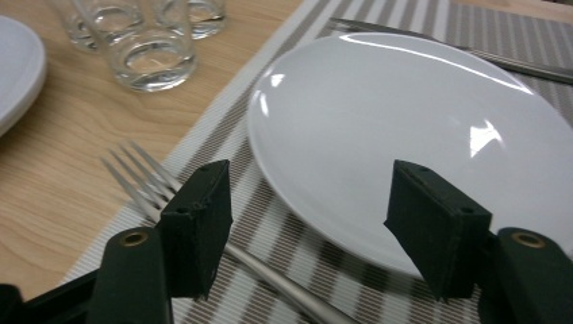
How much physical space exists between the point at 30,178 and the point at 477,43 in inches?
14.53

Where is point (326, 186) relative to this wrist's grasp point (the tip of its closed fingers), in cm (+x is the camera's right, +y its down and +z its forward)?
(1.4, 0.8, 5.3)

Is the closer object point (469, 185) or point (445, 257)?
point (445, 257)

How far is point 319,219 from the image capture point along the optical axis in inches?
5.48

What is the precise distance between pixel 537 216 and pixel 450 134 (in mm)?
67

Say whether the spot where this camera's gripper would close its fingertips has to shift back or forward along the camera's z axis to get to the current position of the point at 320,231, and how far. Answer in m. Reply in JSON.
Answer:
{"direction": "forward", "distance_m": 0.019}

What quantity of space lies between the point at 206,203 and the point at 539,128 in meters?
0.220

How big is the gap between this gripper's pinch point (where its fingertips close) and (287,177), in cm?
4.7

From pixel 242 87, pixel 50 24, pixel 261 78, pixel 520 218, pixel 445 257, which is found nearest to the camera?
pixel 445 257

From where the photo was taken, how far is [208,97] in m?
0.215

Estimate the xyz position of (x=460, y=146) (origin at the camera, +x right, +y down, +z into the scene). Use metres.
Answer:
(0.113, -0.010, 0.189)

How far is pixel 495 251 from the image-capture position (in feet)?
0.211

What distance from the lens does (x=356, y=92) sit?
0.715ft

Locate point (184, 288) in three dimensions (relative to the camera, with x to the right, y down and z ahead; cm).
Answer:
(-2.4, 3.1, 7.1)

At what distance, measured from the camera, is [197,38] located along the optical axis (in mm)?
263

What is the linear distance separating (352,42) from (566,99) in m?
0.176

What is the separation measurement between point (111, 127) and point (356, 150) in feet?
0.526

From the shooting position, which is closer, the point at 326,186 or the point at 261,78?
the point at 326,186

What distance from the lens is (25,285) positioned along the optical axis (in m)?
0.131

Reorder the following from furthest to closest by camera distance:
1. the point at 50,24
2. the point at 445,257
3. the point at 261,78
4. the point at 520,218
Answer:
the point at 50,24, the point at 261,78, the point at 520,218, the point at 445,257

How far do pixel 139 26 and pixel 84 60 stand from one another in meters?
0.077

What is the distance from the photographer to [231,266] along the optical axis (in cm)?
14.0

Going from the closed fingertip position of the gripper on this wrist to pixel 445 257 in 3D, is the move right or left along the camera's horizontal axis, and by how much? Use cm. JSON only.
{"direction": "right", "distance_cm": 3.0}

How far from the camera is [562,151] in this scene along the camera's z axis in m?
0.174

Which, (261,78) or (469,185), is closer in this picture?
(469,185)

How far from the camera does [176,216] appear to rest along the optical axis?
66 mm

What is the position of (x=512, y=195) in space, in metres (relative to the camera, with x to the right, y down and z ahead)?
(0.128, 0.019, 0.164)
